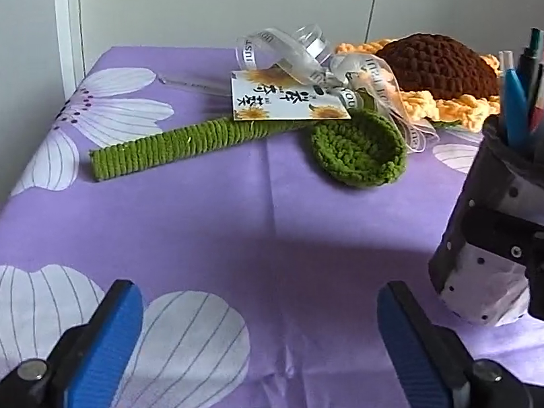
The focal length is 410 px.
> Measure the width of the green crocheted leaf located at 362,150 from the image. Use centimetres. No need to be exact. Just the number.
7
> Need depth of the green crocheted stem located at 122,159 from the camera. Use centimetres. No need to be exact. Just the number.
28
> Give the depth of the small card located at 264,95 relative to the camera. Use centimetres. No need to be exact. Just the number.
35
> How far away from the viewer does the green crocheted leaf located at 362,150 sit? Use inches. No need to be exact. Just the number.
13
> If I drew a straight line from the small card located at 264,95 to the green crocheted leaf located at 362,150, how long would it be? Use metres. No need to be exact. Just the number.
0.10
